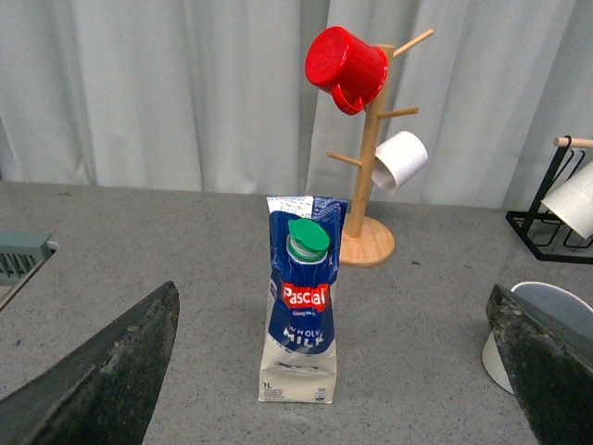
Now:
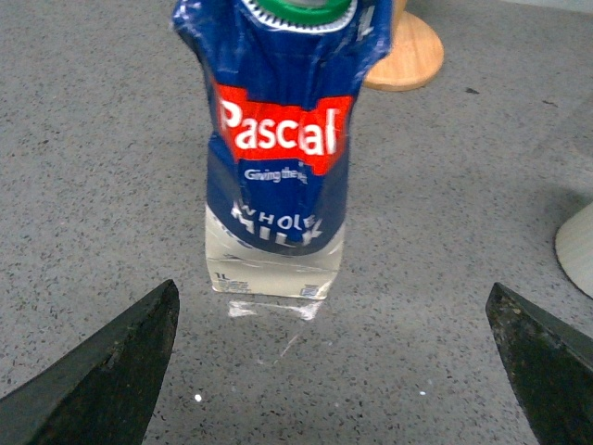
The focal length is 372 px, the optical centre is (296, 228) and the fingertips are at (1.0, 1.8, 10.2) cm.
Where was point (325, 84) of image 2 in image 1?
[319, 279]
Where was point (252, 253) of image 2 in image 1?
[290, 357]
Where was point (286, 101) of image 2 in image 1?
[306, 286]
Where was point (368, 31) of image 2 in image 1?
[331, 263]
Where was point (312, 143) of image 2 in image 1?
[316, 300]
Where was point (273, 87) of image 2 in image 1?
[301, 281]
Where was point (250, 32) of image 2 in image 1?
[293, 265]
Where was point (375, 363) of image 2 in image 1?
[369, 444]
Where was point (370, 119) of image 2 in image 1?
[350, 286]
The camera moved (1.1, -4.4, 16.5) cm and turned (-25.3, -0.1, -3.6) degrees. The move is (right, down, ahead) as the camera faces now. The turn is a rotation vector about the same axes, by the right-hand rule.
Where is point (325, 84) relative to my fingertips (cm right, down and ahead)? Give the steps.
In image 1: (319, 279)
Lens distortion: small
Without the rotation = (319, 279) rotated by (25.3, 0.1, 3.6) degrees = (323, 112)
Disparity in y = 112 - 84 = 28 px
Pixels from centre = 112 - 228 = -116 px
Depth = (focal length × move down - pixels from centre × move ahead) / disparity = (372 × (-4.4) - (-116) × 16.5) / 28 = (-1636.8 - (-1914)) / 28 = 277.2 / 28 = 9.9 cm
Right of the camera = (x - centre x) × depth / focal length = (325 - 296) × 9.9 / 372 = 0.8 cm
Down from the camera = (y - centre y) × depth / focal length = (84 - 228) × 9.9 / 372 = -3.8 cm
Offset = (right, down, depth) - fingertips = (0.8, -3.8, 9.9) - (1.0, 1.8, 10.2) = (-0.2, -5.6, -0.3) cm
Between the fingers? no
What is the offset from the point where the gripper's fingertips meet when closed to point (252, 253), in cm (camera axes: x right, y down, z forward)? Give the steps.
In image 1: (290, 357)
Lens distortion: small
Without the rotation = (290, 357) rotated by (25.3, 0.1, 3.6) degrees = (288, 187)
Disparity in y = 187 - 253 = -66 px
Pixels from centre = 187 - 228 = -41 px
Depth = (focal length × move down - pixels from centre × move ahead) / disparity = (372 × (-4.4) - (-41) × 16.5) / (-66) = (-1636.8 - (-676.5)) / (-66) = -960.3 / (-66) = 14.5 cm
Right of the camera = (x - centre x) × depth / focal length = (252 - 296) × 14.5 / 372 = -1.7 cm
Down from the camera = (y - centre y) × depth / focal length = (253 - 228) × 14.5 / 372 = 1.0 cm
Offset = (right, down, depth) - fingertips = (-1.7, 1.0, 14.5) - (1.0, 1.8, 10.2) = (-2.7, -0.8, 4.3) cm
Between the fingers? no
